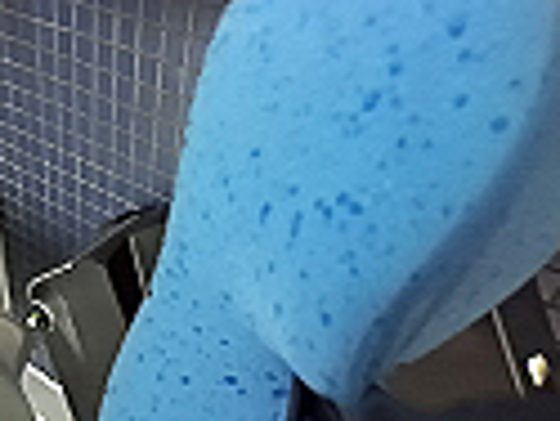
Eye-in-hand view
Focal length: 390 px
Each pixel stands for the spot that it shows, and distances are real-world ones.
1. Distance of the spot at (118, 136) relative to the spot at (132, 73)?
Roughly 13.6 cm.
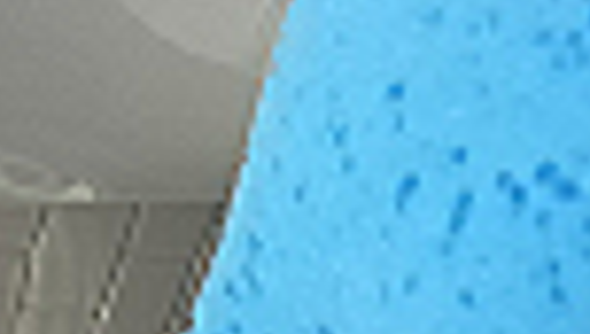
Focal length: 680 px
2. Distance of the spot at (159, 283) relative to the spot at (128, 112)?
Roughly 36.3 cm.
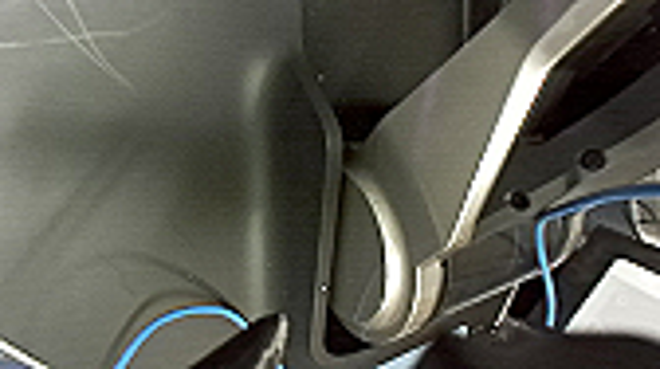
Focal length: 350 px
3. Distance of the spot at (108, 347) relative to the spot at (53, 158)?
Roughly 10.8 cm.
